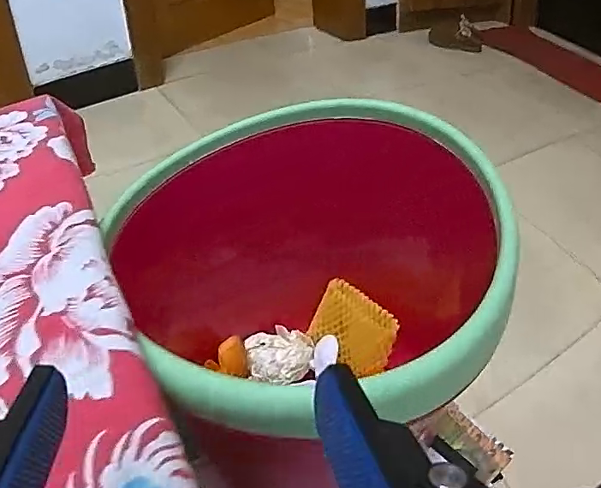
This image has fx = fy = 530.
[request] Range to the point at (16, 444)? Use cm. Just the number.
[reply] 8
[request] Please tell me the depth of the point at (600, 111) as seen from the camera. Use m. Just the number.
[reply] 1.62
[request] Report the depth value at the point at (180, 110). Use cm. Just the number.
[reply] 157
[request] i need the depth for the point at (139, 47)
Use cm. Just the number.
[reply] 161
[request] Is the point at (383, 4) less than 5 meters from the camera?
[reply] Yep
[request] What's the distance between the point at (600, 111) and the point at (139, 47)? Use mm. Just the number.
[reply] 1631
